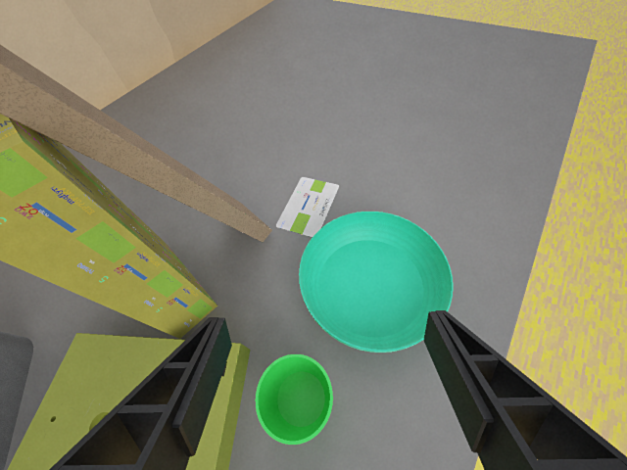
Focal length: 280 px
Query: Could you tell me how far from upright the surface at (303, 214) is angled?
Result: 90 deg
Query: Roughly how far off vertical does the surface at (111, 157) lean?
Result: 0 deg
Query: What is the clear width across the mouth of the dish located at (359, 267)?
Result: 5.4 in
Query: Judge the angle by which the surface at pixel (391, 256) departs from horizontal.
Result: 0 deg
